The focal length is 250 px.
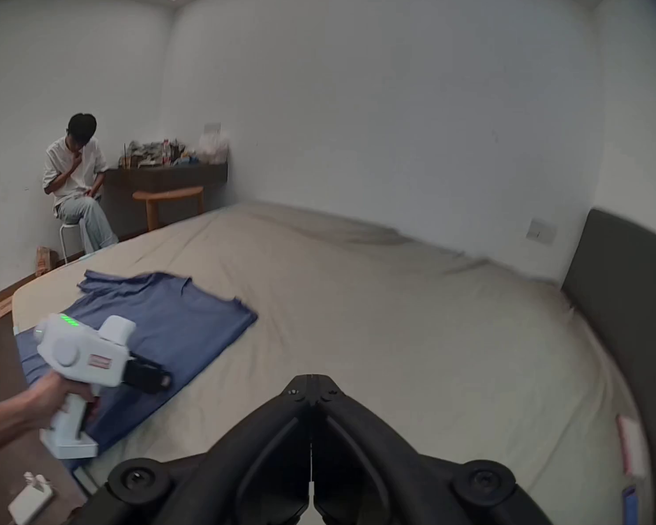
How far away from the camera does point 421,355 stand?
20.01 inches

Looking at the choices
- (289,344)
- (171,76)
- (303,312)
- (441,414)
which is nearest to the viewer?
(441,414)

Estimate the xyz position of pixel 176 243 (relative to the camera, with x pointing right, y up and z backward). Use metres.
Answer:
(-0.587, 0.080, -0.857)

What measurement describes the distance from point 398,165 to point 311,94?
64.4 centimetres

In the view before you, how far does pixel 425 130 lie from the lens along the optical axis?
1100 mm

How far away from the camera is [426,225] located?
1264 mm

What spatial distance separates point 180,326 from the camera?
1.551ft

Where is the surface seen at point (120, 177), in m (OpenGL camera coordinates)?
(-1.440, 0.619, -1.290)

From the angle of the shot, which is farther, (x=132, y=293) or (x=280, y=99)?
(x=280, y=99)

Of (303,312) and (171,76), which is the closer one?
(303,312)

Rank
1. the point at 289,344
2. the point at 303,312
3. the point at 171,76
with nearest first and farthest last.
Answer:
the point at 289,344, the point at 303,312, the point at 171,76

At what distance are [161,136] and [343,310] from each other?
232.0 cm

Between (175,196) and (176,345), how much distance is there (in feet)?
3.33

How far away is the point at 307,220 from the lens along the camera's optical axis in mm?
1295

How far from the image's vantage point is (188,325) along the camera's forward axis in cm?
47.9

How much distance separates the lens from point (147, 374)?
0.950 ft

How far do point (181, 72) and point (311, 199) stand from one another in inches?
64.96

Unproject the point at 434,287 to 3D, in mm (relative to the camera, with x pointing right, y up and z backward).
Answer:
(367, -83, -817)

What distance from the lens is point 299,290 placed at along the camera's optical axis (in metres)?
0.68

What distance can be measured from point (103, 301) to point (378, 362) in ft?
2.29

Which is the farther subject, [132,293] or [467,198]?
[467,198]

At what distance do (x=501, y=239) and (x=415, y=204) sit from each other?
1.662 feet

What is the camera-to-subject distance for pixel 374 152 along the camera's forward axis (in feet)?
4.06
